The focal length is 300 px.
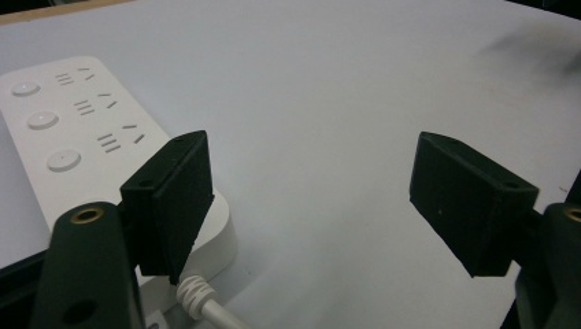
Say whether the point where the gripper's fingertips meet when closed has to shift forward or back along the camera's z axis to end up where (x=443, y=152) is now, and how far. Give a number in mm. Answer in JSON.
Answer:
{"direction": "back", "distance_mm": 18}

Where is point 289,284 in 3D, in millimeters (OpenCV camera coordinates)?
(0, 60, 150)

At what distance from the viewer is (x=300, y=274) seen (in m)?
0.153

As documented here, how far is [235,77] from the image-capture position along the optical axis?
0.289m

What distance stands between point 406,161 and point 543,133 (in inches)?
5.32

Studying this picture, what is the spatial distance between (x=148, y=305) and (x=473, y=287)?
0.156 meters

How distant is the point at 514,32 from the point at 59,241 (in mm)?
547

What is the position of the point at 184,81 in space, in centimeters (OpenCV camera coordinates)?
(-10.0, -7.8, 27.9)

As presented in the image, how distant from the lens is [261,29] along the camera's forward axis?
375 millimetres

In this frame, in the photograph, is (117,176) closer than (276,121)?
Yes

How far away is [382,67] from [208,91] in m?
0.185

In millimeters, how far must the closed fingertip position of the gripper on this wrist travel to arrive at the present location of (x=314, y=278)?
78

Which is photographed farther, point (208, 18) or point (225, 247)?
point (208, 18)

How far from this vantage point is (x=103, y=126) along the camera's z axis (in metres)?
0.172

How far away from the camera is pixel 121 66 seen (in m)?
0.288

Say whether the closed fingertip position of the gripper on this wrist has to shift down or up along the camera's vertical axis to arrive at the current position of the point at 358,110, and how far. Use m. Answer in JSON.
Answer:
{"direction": "up", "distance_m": 0.043}

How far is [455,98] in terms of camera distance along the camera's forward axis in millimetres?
284

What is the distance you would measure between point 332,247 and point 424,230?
57mm

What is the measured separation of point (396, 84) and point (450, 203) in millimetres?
237

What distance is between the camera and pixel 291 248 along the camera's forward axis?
164 mm

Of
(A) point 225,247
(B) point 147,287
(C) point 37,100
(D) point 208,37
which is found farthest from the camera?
(D) point 208,37

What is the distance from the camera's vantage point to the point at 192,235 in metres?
0.090

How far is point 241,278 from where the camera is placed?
0.151 meters

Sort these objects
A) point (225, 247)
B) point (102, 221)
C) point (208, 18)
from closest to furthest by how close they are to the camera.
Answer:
point (102, 221) → point (225, 247) → point (208, 18)

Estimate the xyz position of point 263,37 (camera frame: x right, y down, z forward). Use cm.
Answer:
(-3.3, -15.3, 35.8)

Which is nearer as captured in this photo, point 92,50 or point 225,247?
point 225,247

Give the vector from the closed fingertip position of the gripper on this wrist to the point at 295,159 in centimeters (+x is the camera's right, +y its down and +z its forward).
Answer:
(-0.1, 0.1, 10.6)
